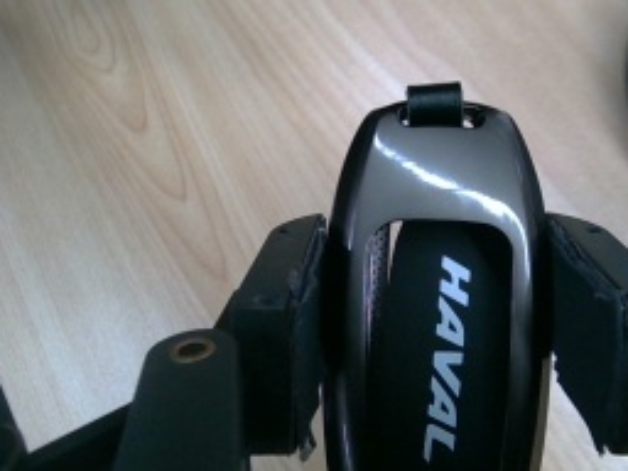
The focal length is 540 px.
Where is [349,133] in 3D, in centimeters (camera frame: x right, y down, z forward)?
(1.6, -4.3, 22.5)

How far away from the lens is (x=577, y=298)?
0.243 feet

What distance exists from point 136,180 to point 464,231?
18.9 centimetres

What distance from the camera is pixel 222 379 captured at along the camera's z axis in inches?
2.53

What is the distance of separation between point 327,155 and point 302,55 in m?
0.050

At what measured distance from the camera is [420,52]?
22.7 centimetres

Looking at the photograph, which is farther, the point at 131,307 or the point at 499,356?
the point at 131,307

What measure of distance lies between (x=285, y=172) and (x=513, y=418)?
0.162 meters

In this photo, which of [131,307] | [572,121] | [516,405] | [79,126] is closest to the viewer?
[516,405]

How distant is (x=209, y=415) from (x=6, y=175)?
241 millimetres

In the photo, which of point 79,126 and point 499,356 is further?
point 79,126

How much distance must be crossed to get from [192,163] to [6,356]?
0.356 ft

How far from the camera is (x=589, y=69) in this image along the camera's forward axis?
208 millimetres

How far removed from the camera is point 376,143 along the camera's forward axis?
0.093m

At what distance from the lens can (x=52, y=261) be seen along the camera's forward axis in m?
0.243

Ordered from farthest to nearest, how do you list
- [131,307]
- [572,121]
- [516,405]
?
[131,307]
[572,121]
[516,405]

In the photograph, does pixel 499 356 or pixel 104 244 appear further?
pixel 104 244

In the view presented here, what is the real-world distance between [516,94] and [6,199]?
227 millimetres

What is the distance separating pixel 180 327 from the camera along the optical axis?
222 mm

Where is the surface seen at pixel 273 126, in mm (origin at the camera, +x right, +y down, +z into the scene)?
(-17, -47, 234)

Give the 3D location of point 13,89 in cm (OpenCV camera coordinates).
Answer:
(-14.0, -6.9, 27.0)

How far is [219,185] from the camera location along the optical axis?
234mm

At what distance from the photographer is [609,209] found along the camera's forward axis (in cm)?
19.3
